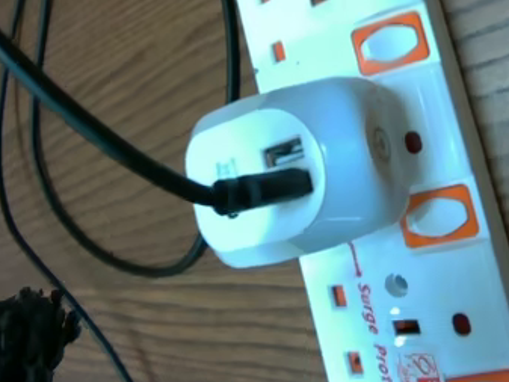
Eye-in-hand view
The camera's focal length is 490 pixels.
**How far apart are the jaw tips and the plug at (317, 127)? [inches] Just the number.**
2.0

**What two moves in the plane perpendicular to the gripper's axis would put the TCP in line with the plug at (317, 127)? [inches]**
0.2 to the right, then 0.8 up

